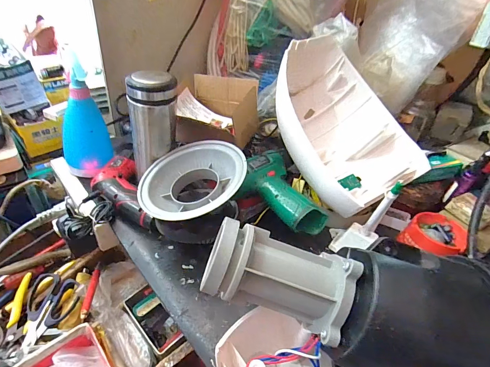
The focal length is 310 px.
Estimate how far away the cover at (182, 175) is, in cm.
44.0
